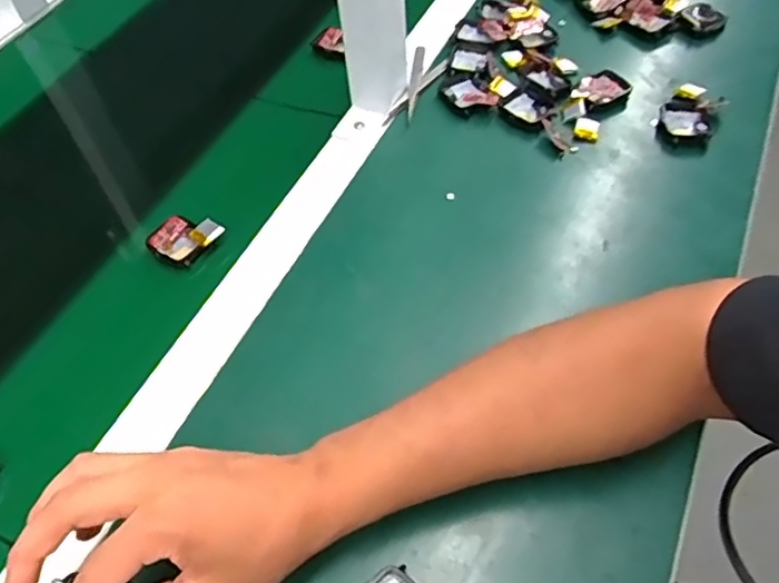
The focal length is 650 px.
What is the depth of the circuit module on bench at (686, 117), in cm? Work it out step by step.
Edge pixels: (700, 86), (675, 143)
True size: about 5.3 cm
Apparent size = sqrt((700 - 675)^2 + (143 - 86)^2) = 62 px
Distance = focal length * true size / apparent size = 650 * 5.3 / 62 = 55.6 cm
